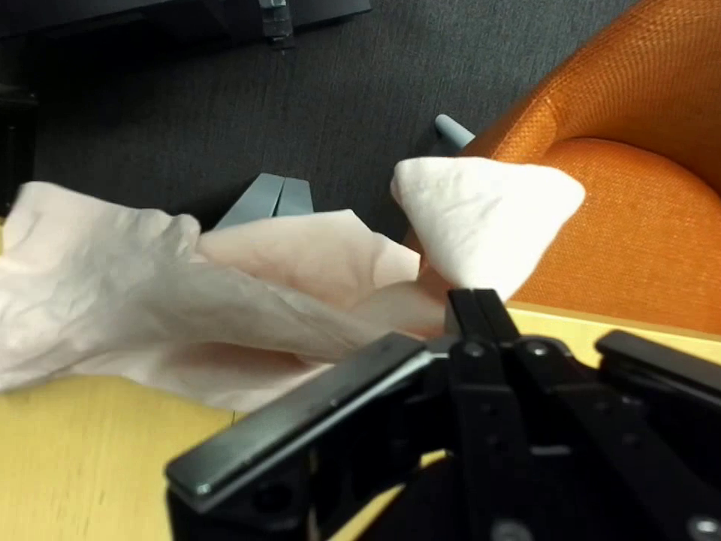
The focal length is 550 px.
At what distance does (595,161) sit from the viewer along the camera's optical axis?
70.3cm

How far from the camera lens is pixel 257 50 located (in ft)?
3.292

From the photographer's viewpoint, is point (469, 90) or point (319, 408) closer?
point (319, 408)

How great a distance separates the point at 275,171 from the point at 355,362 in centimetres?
97.0

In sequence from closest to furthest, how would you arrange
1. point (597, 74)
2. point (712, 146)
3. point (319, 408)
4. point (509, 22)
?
point (319, 408) < point (597, 74) < point (712, 146) < point (509, 22)

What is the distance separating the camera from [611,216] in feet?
2.387

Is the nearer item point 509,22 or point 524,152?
point 524,152

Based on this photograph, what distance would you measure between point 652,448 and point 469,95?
3.407 feet

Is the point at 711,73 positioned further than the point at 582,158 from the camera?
No

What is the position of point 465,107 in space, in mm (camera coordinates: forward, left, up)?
(1051, -201, 313)

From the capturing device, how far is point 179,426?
1.494 feet

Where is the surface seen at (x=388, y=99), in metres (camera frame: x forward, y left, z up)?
(1.035, -0.053, 0.321)

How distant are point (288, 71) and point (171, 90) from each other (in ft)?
0.703

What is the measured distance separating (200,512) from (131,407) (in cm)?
40.6

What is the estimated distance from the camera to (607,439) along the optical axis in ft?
0.290

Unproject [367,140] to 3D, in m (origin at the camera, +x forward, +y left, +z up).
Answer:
(1.049, -0.014, 0.247)

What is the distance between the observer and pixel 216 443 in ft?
0.315

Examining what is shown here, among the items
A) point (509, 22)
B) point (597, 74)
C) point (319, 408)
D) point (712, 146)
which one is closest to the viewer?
point (319, 408)

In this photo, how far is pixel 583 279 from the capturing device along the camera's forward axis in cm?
74.6

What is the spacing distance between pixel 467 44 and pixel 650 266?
0.535 meters

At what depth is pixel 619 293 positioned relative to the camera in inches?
30.05

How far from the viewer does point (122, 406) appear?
447 mm

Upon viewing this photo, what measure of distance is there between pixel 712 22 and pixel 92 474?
0.619m
